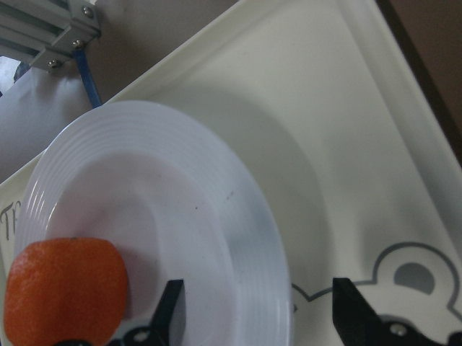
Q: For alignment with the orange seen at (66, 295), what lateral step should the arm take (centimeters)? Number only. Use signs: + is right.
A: -10.9
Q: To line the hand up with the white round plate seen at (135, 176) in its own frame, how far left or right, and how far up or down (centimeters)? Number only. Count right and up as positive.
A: (-7.8, 4.8)
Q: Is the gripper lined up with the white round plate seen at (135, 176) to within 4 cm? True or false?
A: false
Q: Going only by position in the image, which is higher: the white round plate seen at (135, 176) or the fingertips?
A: the white round plate seen at (135, 176)
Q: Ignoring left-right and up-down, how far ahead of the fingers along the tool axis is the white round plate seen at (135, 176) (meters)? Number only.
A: 0.073
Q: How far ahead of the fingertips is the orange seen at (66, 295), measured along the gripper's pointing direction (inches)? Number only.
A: 1.3
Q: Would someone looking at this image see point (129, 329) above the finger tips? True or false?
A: false
